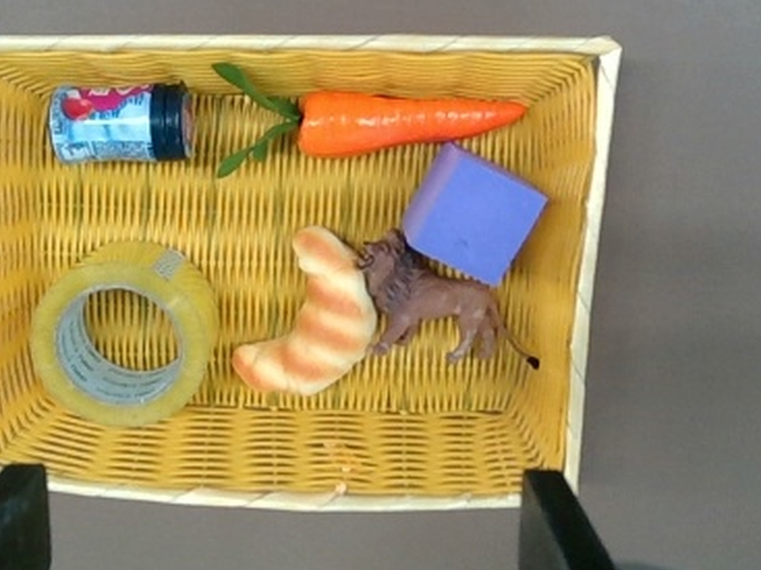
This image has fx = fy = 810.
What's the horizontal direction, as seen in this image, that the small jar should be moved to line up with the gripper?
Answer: Right.
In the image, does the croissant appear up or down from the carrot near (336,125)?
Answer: Down.
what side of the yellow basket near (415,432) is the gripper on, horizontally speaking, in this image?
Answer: Left.
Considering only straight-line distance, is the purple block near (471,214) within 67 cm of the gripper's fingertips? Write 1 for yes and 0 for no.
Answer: 1
